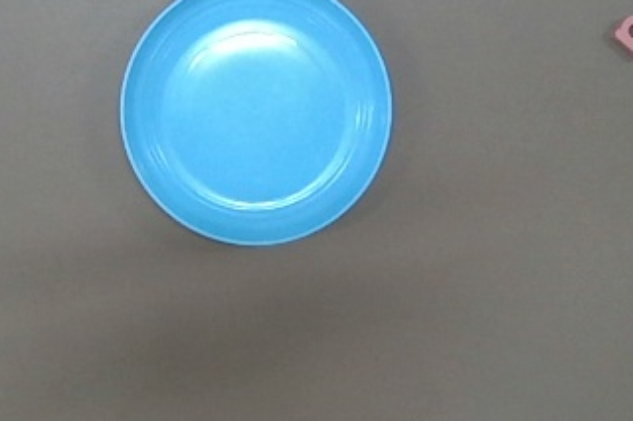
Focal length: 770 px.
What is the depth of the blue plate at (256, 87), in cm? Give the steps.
Real size ≈ 19.7 cm
Edges: (121, 109), (390, 109)
Size in the image = 390 - 121 = 269 px
Distance from the camera = focal length * real size / size in the image = 770 * 19.7 / 269 = 56.4 cm
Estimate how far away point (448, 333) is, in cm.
60.8
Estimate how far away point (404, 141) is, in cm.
58.9
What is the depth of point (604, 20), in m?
0.581
